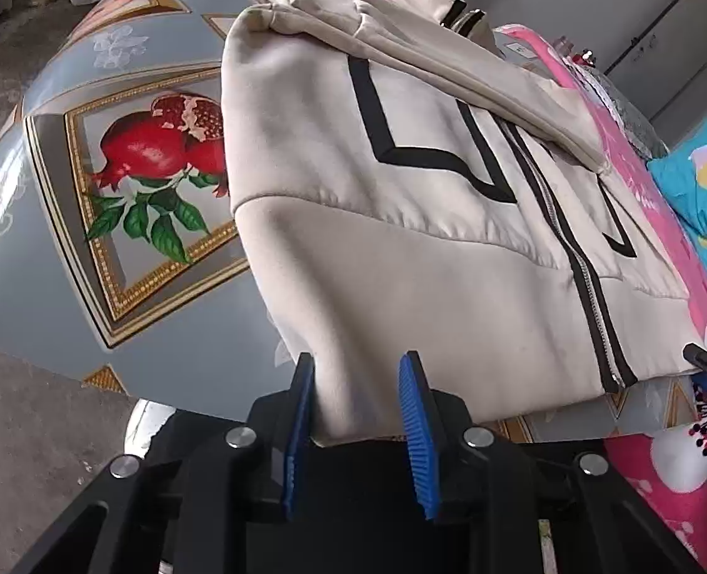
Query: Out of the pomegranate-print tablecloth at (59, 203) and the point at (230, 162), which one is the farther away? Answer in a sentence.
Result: The point at (230, 162) is more distant.
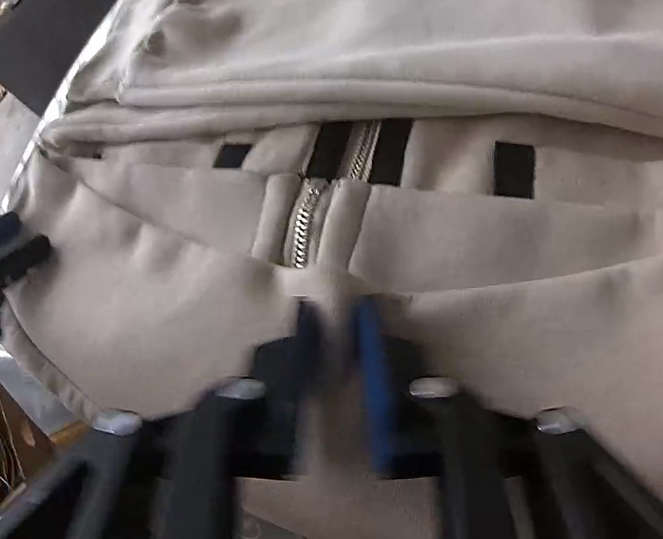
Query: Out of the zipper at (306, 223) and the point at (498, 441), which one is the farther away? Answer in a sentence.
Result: The zipper at (306, 223) is more distant.
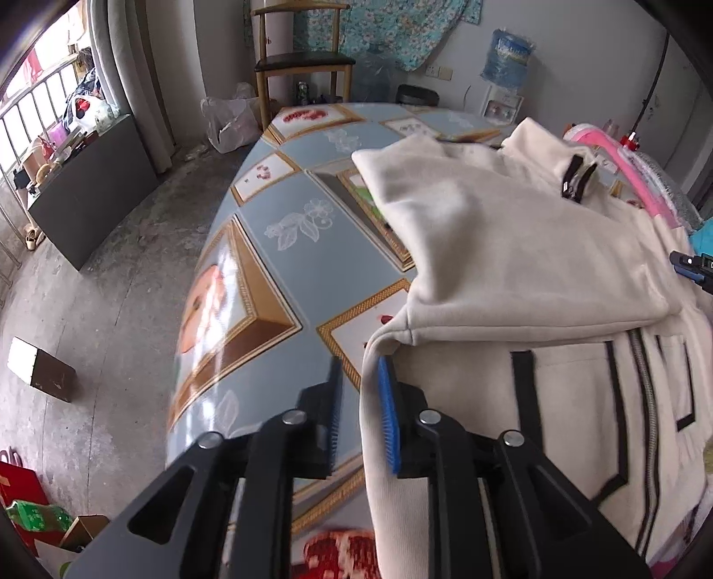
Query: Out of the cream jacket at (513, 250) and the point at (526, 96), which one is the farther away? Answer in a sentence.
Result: The point at (526, 96) is more distant.
